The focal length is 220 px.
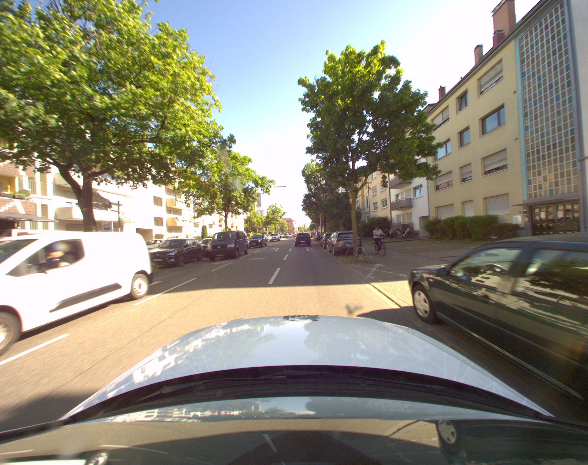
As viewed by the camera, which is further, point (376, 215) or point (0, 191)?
point (376, 215)

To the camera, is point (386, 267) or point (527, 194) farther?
point (527, 194)

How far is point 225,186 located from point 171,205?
15.9 m

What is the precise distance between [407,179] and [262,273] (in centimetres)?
747

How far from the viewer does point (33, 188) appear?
1720cm

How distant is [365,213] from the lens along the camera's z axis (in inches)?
1733

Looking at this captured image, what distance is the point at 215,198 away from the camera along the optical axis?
2067cm

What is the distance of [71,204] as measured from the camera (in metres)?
18.8

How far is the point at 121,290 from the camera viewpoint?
5.08 meters

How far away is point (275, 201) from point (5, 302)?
67517 mm

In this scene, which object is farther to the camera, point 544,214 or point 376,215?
point 376,215

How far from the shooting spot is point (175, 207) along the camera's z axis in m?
32.9

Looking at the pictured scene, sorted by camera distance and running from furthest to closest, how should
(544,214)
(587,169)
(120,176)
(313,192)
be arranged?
(313,192)
(544,214)
(587,169)
(120,176)

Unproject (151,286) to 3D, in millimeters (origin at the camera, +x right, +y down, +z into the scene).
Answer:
(-4114, 1517, 6167)

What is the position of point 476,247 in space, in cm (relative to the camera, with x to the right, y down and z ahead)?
(216, 20, 268)

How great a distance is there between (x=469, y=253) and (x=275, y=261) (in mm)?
9896

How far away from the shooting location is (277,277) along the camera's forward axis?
752cm

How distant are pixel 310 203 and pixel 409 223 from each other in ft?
38.3

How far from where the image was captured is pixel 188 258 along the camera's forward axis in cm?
1347

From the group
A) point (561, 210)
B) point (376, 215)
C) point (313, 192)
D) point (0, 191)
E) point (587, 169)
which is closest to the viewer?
point (587, 169)

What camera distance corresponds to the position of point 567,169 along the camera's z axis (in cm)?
1063

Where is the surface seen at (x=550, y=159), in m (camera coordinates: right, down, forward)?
(12.88, -3.62, 11.24)

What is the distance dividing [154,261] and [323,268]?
6.05 meters
